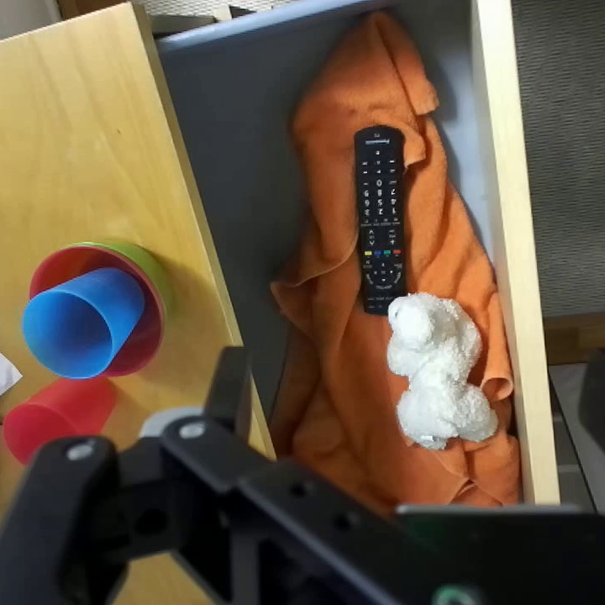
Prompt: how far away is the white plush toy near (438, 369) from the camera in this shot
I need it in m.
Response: Close to 0.660 m.

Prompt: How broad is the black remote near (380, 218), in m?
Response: I'd put it at 0.051 m.

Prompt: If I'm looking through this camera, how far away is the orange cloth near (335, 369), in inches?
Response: 29.9 in, roughly.

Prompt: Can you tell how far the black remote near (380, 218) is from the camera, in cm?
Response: Roughly 67.8 cm from the viewpoint.

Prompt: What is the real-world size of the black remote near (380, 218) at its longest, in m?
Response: About 0.211 m, I think.

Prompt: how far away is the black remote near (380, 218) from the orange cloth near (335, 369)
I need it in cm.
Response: About 19.7 cm.

